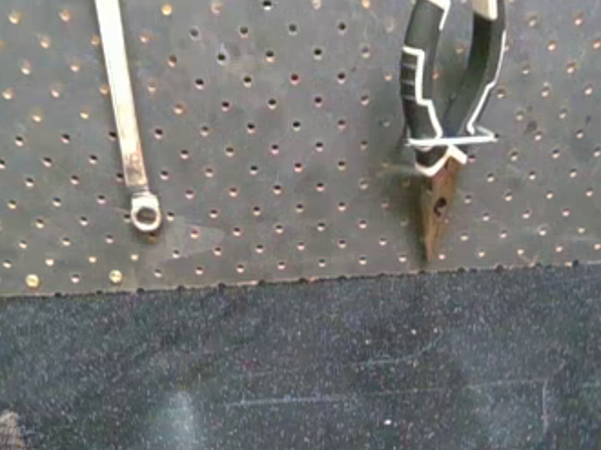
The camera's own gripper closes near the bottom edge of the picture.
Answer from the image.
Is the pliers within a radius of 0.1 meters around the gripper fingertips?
no
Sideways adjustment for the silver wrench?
left 0.110 meters
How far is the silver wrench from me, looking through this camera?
about 0.339 meters
